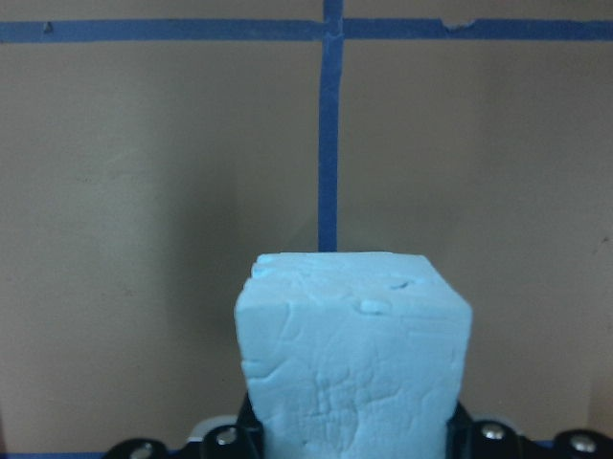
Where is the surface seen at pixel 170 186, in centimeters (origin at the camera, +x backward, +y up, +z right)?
(-23.3, 2.3, -7.3)

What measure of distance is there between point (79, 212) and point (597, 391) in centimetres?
31.2

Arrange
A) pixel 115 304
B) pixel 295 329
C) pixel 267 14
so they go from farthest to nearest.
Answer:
pixel 115 304
pixel 267 14
pixel 295 329

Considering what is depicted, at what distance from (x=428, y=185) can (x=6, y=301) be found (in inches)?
9.41

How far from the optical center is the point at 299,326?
114 mm

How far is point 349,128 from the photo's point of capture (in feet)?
0.751

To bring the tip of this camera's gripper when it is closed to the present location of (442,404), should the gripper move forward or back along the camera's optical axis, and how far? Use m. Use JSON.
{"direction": "back", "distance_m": 0.038}

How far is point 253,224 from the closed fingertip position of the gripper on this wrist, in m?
0.108

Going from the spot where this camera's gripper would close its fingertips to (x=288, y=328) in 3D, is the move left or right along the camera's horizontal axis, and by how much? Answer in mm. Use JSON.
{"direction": "left", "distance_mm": 18}

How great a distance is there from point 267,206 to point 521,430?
0.667 feet

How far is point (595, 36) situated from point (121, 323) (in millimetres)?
292

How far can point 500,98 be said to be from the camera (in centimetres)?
22.8

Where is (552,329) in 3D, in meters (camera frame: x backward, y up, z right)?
(-0.254, -0.056, 0.139)

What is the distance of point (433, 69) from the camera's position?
22.4 centimetres

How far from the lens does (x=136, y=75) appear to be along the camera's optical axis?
222 millimetres

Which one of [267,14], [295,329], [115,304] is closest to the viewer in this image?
[295,329]

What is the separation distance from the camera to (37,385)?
254mm

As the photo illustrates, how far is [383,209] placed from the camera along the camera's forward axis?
0.781ft

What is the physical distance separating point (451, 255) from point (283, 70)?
133 mm

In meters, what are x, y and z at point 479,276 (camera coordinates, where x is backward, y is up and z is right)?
(-0.247, -0.025, 0.095)

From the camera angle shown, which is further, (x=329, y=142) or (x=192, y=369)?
(x=192, y=369)

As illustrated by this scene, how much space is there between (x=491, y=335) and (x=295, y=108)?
168mm

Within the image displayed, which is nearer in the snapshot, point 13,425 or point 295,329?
point 295,329

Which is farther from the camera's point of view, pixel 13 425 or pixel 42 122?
pixel 13 425

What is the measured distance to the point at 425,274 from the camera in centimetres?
14.3

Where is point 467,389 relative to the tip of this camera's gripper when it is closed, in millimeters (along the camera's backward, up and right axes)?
(-100, -36, 81)

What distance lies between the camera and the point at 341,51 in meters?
0.221
